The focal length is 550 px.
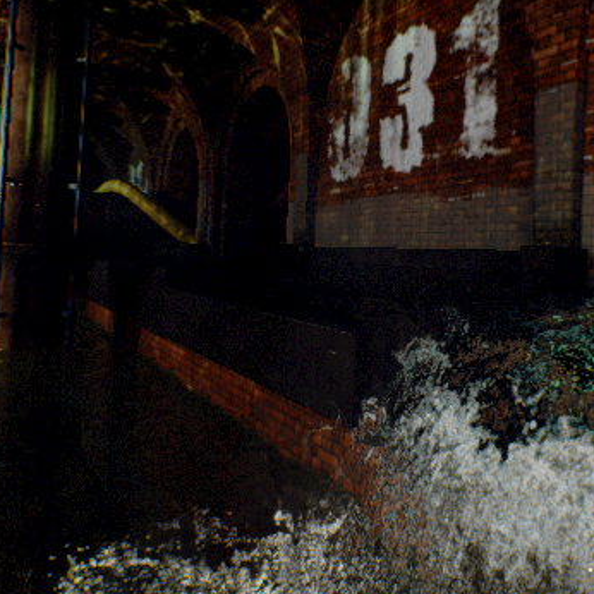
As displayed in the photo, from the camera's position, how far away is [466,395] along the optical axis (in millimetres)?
2972

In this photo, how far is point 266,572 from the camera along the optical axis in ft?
17.7

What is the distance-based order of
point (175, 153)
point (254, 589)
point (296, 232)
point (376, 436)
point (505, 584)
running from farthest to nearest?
point (175, 153)
point (296, 232)
point (254, 589)
point (376, 436)
point (505, 584)

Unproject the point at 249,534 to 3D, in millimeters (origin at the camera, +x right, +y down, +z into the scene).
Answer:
(-393, 2278, 5744)

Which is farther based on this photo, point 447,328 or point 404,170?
point 404,170

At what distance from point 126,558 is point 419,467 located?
751 centimetres

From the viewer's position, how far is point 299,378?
186 inches

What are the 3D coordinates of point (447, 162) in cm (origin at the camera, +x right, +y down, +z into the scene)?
(184, -164, 632)

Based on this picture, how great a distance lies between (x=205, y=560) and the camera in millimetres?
6839

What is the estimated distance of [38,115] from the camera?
371 inches

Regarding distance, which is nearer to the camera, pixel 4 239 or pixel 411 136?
pixel 411 136

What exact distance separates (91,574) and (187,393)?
14.8ft

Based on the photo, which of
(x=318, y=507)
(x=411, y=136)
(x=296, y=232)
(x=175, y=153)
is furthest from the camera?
(x=175, y=153)

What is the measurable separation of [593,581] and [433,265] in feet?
13.8

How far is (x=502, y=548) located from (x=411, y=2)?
6625 millimetres

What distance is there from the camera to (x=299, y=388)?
4.72 meters

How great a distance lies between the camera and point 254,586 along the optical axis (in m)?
5.62

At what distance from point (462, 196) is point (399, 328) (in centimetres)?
321

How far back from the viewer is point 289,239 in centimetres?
976

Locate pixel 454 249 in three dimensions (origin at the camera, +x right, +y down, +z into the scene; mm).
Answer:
(1841, -556, 6109)

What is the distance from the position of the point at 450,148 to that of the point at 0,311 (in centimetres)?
769

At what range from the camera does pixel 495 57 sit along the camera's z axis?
561 centimetres

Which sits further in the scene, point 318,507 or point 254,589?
point 254,589
